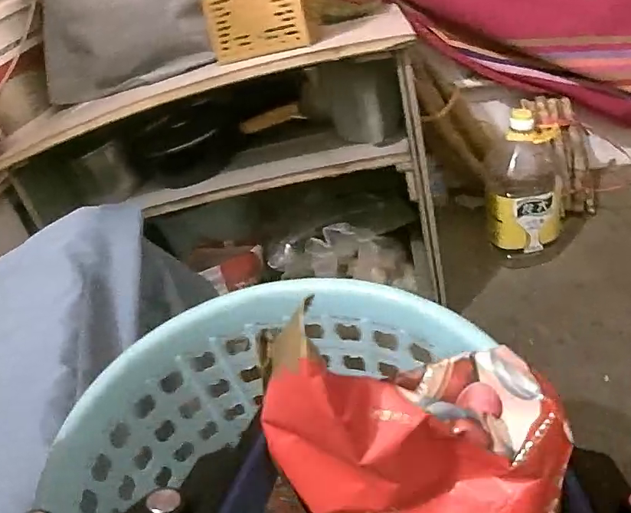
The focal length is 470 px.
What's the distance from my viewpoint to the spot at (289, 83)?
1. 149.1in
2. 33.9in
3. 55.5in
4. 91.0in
2. 33.9in
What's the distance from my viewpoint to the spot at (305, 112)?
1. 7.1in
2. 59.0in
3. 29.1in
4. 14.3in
3. 29.1in
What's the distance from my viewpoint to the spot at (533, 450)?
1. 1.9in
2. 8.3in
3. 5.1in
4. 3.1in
4. 3.1in
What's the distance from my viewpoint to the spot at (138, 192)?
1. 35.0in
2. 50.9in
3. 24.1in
1. 35.0in
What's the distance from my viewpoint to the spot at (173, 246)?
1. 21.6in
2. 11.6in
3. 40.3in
3. 40.3in
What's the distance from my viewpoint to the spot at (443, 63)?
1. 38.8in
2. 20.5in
1. 38.8in
